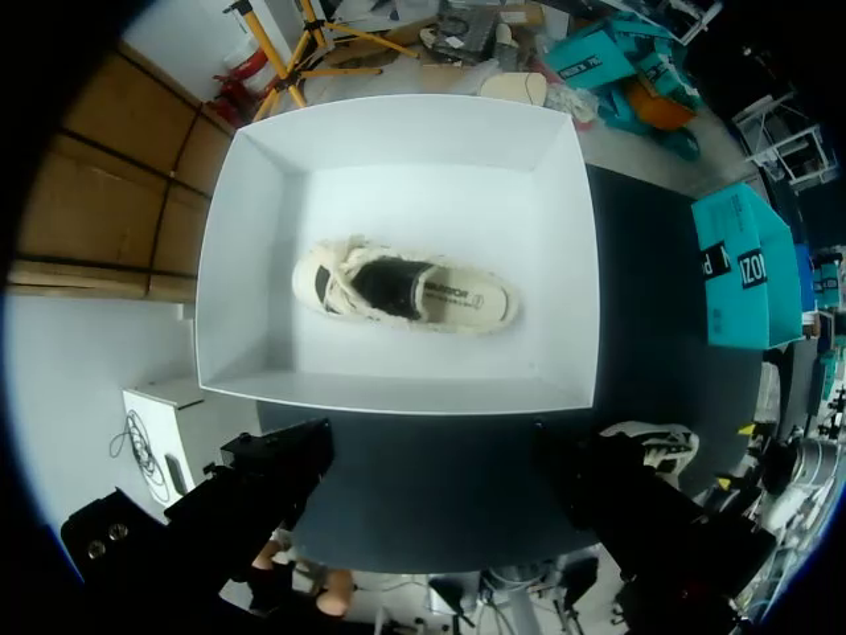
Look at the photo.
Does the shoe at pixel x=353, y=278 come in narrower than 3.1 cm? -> No
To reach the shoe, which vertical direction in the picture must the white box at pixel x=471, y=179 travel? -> Down
